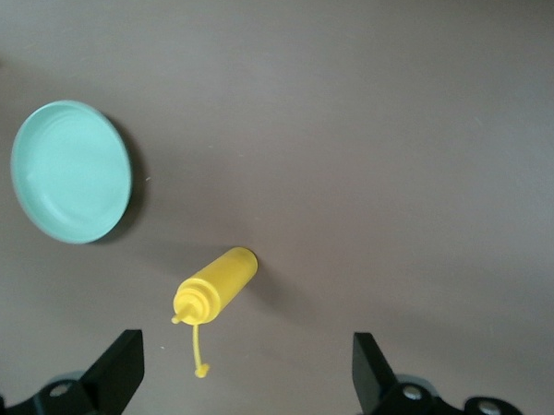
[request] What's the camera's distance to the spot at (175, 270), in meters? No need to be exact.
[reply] Around 0.51 m.
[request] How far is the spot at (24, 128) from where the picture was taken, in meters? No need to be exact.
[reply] Around 0.51 m.
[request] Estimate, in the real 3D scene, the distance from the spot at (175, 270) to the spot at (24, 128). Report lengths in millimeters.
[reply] Around 298 mm.
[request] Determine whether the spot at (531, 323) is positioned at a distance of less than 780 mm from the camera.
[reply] Yes.
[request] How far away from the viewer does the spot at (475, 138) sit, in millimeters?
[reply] Around 393 mm.
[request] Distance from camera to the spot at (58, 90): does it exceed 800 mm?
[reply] No.
